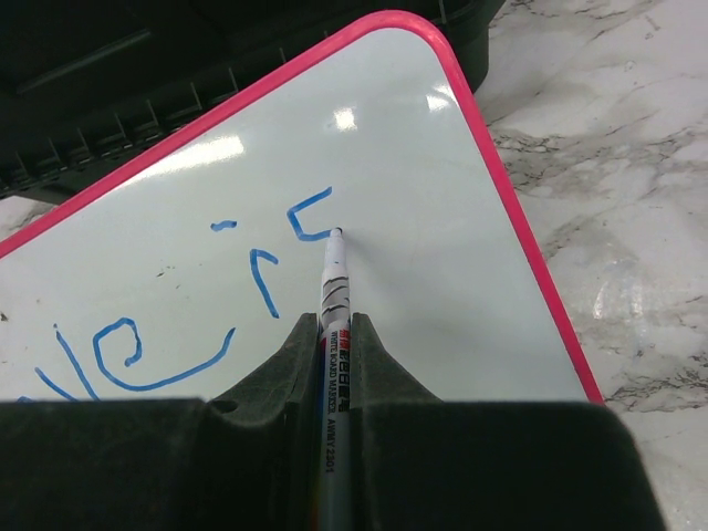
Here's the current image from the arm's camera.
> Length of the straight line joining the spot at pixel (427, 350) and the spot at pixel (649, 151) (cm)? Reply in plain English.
Close to 19.8 cm.
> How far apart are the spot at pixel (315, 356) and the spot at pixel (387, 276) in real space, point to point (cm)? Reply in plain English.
7.3 cm
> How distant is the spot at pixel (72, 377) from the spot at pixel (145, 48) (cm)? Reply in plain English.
Just about 16.7 cm.
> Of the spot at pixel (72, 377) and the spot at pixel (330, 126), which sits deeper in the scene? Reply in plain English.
It's the spot at pixel (72, 377).
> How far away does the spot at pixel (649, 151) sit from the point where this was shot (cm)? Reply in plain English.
Looks like 26.3 cm.
